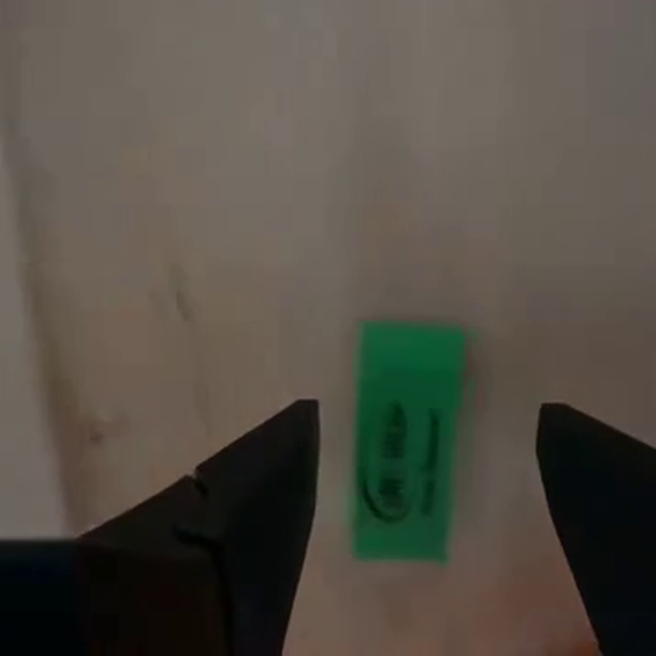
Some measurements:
[INFO] the green eraser forward offset from fingertips along the approach axis: 1 cm
